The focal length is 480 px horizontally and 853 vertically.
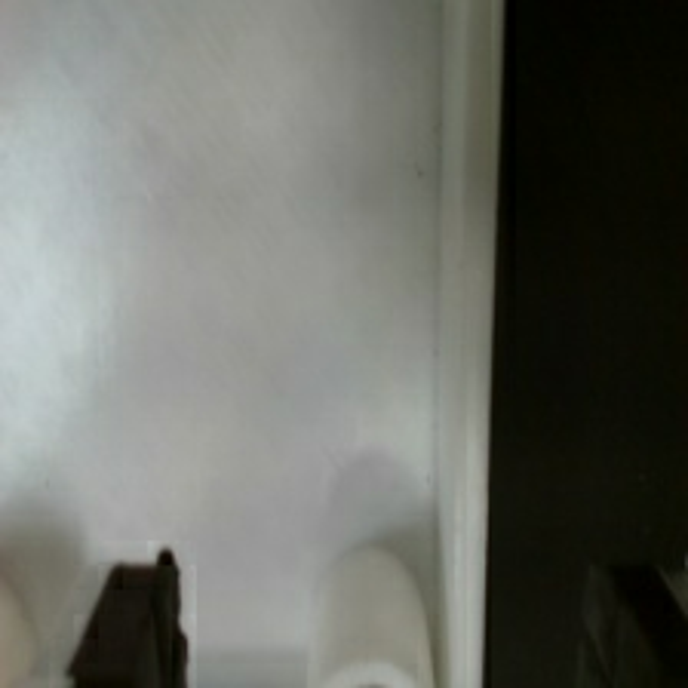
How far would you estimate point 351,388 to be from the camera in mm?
126

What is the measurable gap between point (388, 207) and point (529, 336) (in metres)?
0.041

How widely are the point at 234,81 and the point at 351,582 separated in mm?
76

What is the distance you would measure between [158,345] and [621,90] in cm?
11.7

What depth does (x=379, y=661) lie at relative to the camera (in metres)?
0.111

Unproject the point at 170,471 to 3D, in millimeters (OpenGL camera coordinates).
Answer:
(-48, -20, -132)

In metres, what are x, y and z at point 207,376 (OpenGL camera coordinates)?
(-0.037, -0.006, -0.127)

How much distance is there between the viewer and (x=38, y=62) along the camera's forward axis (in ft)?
0.369

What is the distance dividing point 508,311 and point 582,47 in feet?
0.123

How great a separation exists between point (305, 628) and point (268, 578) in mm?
14

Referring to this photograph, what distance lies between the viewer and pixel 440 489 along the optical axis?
0.129 metres

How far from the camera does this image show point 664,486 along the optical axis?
0.431 ft

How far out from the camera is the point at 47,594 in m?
0.140

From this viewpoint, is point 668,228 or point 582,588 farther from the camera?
point 582,588

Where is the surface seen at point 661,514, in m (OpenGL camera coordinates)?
(0.086, -0.027, -0.133)

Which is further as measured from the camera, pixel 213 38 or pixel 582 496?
pixel 582 496

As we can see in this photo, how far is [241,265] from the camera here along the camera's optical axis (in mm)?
121

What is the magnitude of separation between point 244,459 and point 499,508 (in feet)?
0.229

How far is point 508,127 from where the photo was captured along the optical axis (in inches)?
4.45

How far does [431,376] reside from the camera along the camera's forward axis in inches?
4.92
